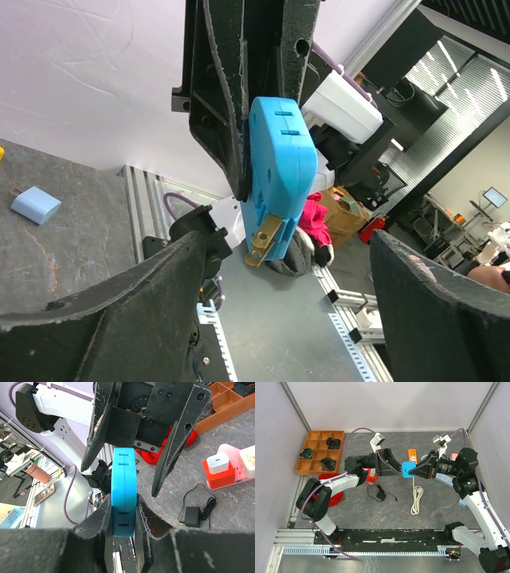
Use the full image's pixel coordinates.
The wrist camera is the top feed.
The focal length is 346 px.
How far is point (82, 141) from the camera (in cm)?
65.6
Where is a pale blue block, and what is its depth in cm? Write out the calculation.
Position in the image: (35, 204)
Endpoints: (27, 218), (43, 191)
Size in the image = √((43 - 27)² + (218 - 191)²) = 31 px
Actual size ≈ 4.3 cm
Depth = focal length × actual size / size in the image = 346 × 4.3 / 31 = 48.0 cm
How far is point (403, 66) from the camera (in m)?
0.948
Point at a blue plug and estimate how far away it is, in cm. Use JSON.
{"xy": [280, 171], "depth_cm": 12.4}
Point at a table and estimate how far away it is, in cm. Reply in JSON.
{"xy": [18, 254], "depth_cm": 43.1}
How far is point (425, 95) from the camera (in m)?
4.252
